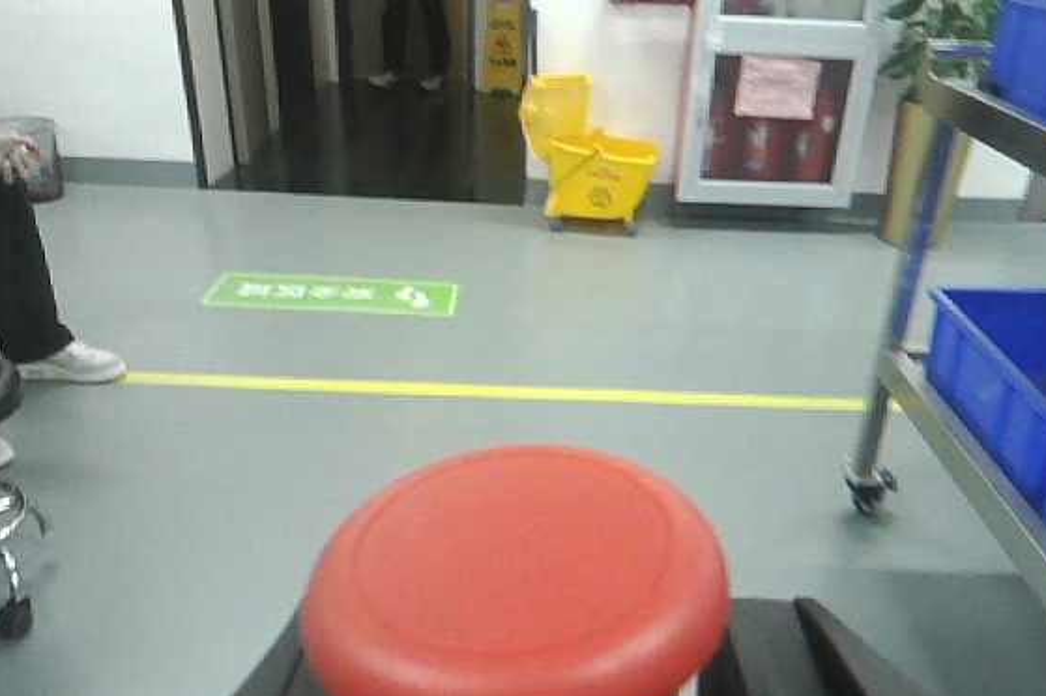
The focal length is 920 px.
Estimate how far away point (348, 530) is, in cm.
9.1
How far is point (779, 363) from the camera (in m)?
2.684
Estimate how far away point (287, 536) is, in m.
1.855
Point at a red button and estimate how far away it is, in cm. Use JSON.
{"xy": [519, 597], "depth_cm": 8.1}
